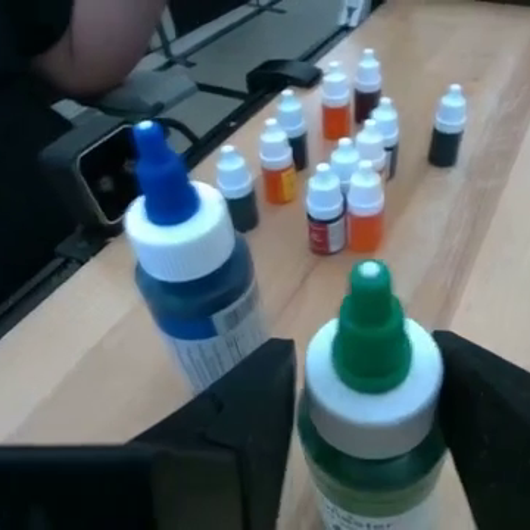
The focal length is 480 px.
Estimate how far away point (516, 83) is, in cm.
36.8
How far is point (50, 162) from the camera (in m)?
0.234
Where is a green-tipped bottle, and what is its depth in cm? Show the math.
Location: (367, 418)
Opposite edges: (304, 395), (437, 395)
Apparent size = 437 - 304 = 133 px
True size: about 2.5 cm
Distance = focal length * true size / apparent size = 480 * 2.5 / 133 = 9.0 cm
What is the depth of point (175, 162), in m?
0.116
